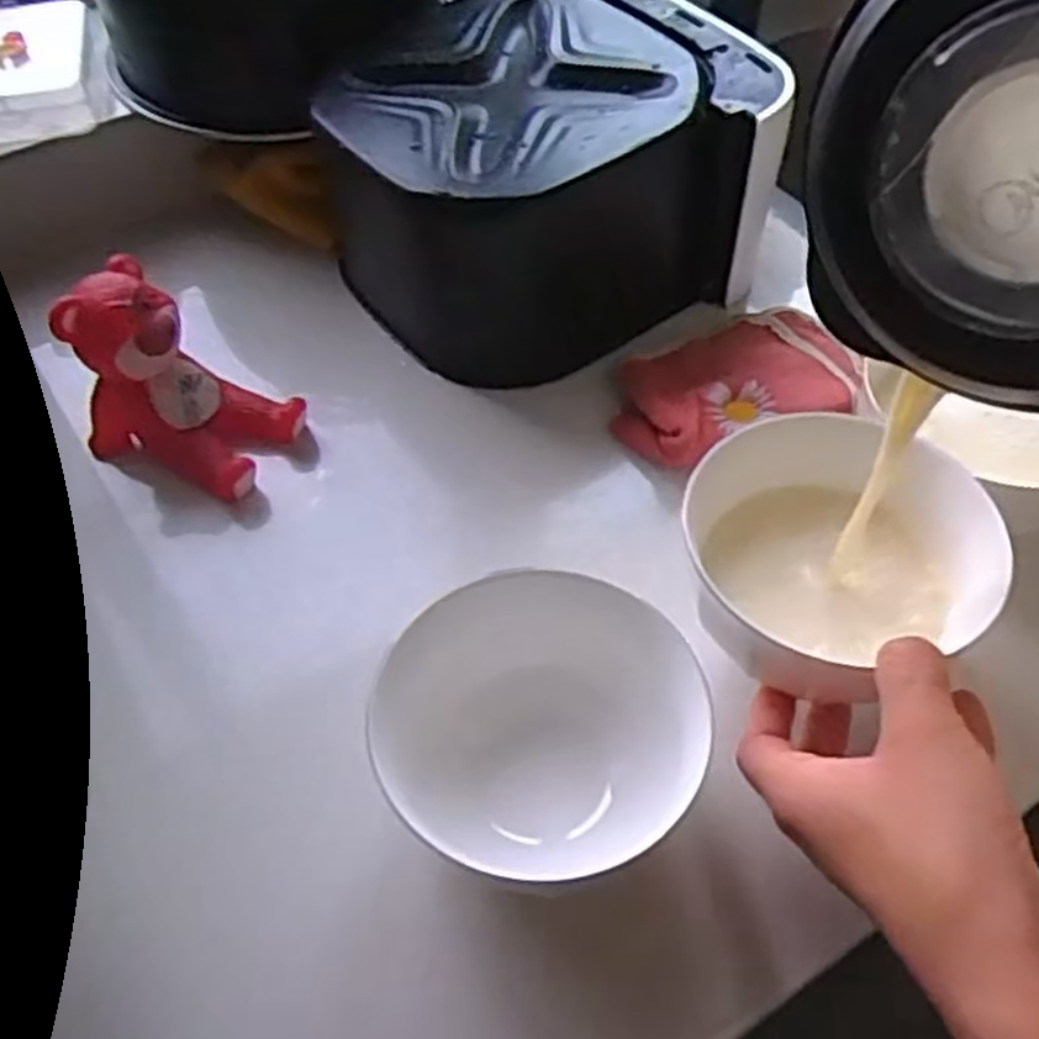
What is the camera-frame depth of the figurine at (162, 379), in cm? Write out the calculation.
Edge pixels: (50, 309), (255, 480)
Real span across the view ≈ 13.6 cm
Span in pixels = √((255 - 50)² + (480 - 309)²) = 267 px
Focal length ≈ 960 px
Distance from the camera = focal length · real span / span in pixels = 960 · 13.6 / 267 = 48.9 cm
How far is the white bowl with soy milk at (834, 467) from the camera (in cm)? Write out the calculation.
Edge pixels: (687, 549), (1013, 549)
Real span across the view ≈ 13.3 cm
Span in pixels = 1013 - 687 = 326 px
Distance from the camera = focal length · real span / span in pixels = 960 · 13.3 / 326 = 39.2 cm
